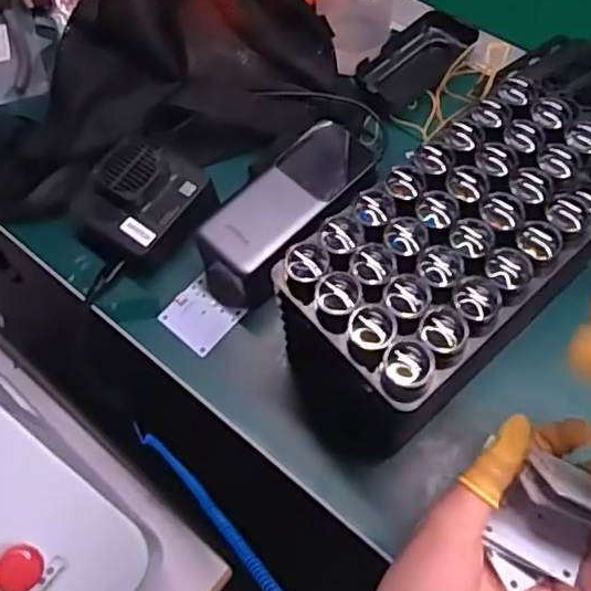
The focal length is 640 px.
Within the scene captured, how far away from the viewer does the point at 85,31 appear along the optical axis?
1.526ft

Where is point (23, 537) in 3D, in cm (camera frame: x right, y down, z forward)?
(-18.2, 15.7, 45.5)

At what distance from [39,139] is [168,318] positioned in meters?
0.166

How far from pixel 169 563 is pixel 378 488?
24.0 centimetres

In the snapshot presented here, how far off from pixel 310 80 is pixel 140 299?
21.7 cm

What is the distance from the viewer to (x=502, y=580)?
319 mm

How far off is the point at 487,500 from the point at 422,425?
112 mm

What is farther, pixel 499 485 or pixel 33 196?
pixel 33 196

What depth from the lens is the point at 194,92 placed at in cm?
48.0

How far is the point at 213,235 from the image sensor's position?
1.349 ft

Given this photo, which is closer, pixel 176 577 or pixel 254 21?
pixel 254 21

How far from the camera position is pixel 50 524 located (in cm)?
46.2

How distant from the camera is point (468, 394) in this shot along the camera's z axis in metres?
0.433

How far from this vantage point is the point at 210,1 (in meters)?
0.460

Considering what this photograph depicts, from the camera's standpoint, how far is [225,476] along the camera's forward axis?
0.520 metres

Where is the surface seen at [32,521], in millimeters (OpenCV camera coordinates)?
(-177, 148, 456)

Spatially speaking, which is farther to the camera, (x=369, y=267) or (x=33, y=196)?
(x=33, y=196)

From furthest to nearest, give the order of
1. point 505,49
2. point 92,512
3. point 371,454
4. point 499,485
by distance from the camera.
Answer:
point 505,49, point 92,512, point 371,454, point 499,485

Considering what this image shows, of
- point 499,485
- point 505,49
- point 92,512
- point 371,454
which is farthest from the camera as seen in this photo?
point 505,49

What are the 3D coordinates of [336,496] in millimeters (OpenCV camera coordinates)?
(25, 120, 415)

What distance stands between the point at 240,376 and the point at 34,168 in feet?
0.708

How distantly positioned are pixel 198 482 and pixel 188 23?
0.351m

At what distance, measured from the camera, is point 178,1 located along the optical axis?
453 mm
